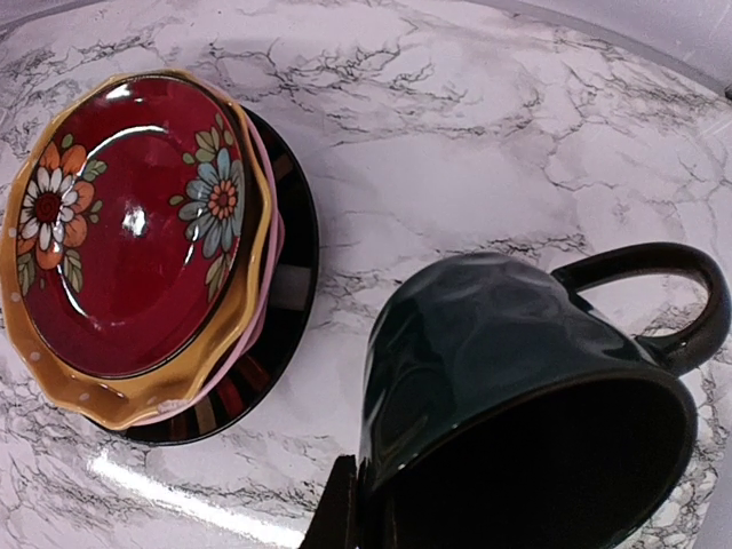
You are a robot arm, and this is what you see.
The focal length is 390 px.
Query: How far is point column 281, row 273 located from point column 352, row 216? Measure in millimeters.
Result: About 57 mm apart.
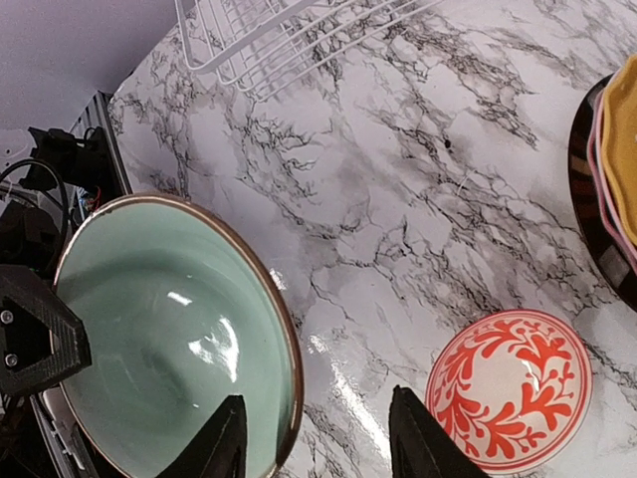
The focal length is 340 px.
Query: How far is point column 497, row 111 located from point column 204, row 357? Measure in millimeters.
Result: About 295 mm apart.
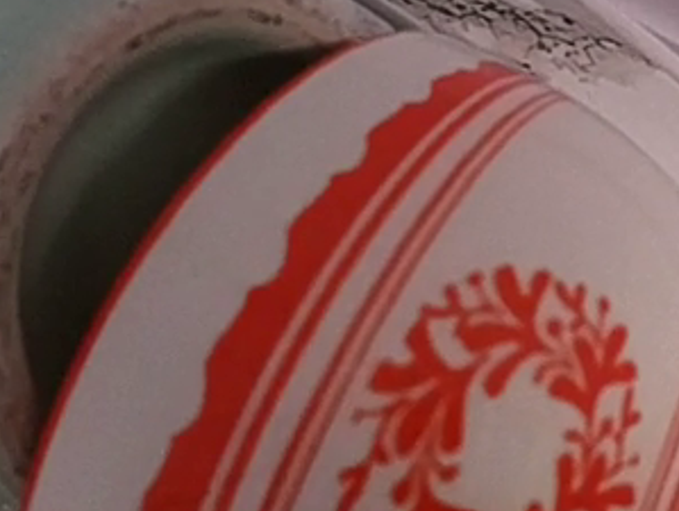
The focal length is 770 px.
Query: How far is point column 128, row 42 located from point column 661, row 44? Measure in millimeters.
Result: About 218 mm apart.
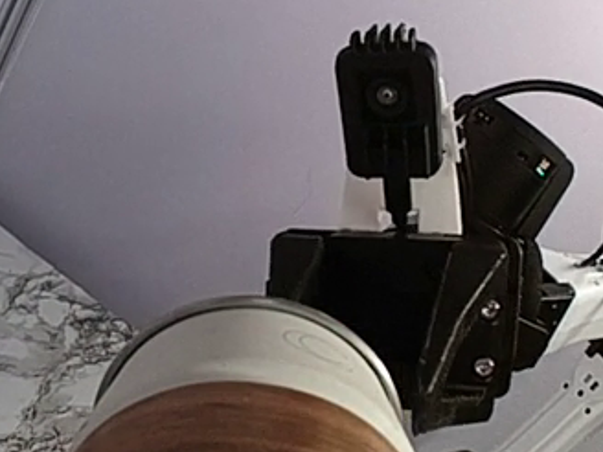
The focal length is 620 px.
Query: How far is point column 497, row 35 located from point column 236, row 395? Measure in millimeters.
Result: About 660 mm apart.
